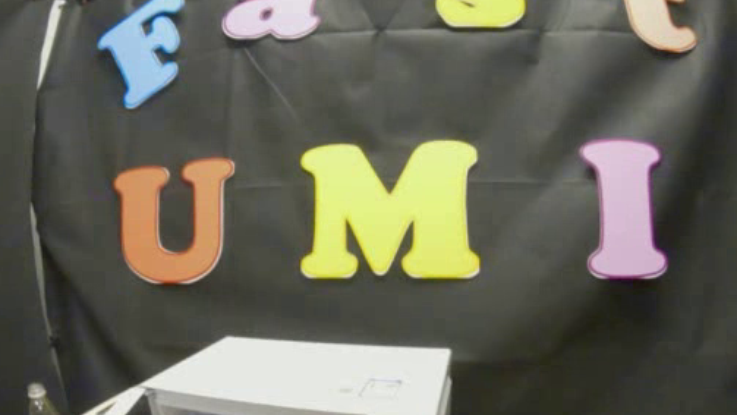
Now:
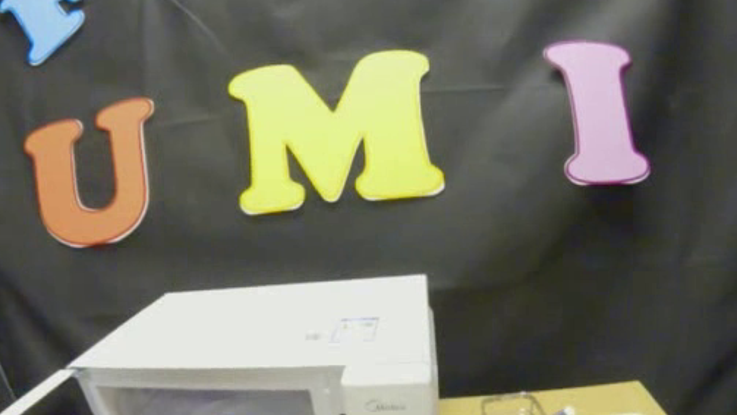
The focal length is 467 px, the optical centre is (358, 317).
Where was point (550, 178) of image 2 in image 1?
[574, 270]
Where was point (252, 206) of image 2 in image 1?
[311, 270]
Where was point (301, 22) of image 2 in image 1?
[368, 104]
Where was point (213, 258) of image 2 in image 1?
[271, 311]
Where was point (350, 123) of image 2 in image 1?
[403, 206]
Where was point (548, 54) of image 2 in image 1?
[584, 152]
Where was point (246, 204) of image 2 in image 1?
[306, 268]
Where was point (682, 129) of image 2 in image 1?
[706, 224]
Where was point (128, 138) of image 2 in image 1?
[209, 193]
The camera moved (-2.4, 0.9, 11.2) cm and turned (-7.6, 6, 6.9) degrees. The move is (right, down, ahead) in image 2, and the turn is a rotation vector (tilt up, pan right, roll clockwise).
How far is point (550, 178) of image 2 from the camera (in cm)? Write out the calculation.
Match in image 1: (574, 270)
Lens distortion: too large to triangulate
Depth ≈ 73.3 cm
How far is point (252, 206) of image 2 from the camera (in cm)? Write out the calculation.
Match in image 1: (311, 270)
Lens distortion: too large to triangulate
Depth ≈ 79.9 cm
